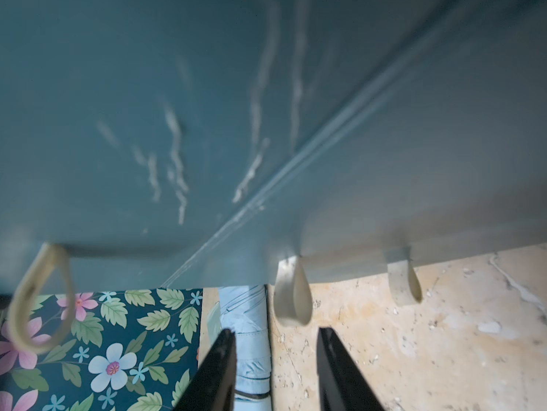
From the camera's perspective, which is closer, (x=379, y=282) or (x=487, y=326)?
(x=487, y=326)

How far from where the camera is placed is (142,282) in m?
0.14

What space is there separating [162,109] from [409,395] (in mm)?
215

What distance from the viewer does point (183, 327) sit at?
0.62 metres

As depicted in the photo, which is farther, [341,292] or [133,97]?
[341,292]

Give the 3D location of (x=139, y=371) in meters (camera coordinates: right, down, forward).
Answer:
(-0.309, 0.357, 0.567)

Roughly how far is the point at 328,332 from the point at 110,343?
0.65 meters

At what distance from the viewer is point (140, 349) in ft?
1.89

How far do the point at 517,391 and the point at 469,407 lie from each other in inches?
1.04

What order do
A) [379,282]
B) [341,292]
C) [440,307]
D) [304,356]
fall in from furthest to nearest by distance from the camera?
1. [304,356]
2. [341,292]
3. [379,282]
4. [440,307]

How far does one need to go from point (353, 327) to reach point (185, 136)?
0.711ft

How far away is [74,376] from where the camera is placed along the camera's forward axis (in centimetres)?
51.2

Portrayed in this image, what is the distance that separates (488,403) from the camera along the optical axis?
135mm

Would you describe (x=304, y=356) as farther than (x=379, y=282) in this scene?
Yes

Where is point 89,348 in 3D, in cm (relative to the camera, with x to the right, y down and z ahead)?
(-40.1, 28.9, 53.1)

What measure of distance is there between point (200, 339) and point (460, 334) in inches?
22.37

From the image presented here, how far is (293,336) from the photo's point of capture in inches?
11.11

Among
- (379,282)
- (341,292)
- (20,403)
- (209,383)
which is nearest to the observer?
(209,383)

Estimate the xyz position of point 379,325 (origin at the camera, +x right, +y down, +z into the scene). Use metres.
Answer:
(0.080, 0.084, 0.191)

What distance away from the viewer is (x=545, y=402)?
0.388ft

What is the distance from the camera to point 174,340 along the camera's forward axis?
0.61 metres

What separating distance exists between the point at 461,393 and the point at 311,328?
0.428ft

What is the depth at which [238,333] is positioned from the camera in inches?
12.30
